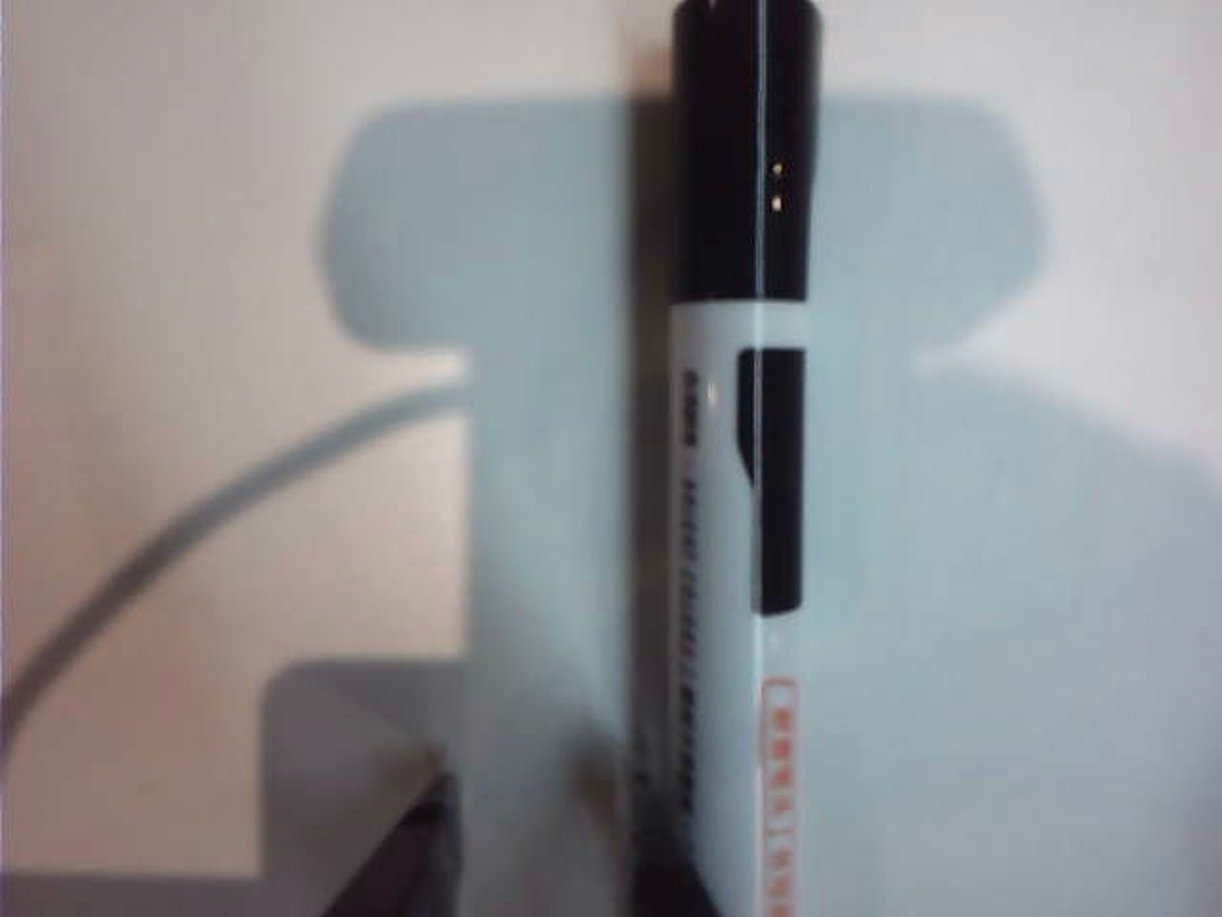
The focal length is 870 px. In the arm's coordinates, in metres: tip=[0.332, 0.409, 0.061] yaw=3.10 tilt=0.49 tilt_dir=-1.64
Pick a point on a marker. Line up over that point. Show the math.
Marker: pixel (745, 52)
Where the gripper would land: (548, 755)
Gap right in the picture ≈ 0.019 m
Gap up in the picture ≈ 0.077 m
Picture right, in the arm's axes = (cos(yaw), sin(yaw)) = (cos(3.10), sin(3.10)) = (-0.999, 0.042)
Picture up, in the arm's axes = (-sin(yaw), cos(yaw)) = (-0.042, -0.999)
Move = gap right * picture right + gap up * picture up = 0.019 * (-0.999, 0.042) + 0.077 * (-0.042, -0.999) = (-0.022, -0.076) m
New position = tip + move = (0.332, 0.409) + (-0.022, -0.076) = (0.310, 0.333) m
Distance to move = sqrt((-0.022)^2 + (-0.076)^2) = 0.079 m
Lined up to begin with (within 0.02 m)? 0.079 >= 0.02, so no
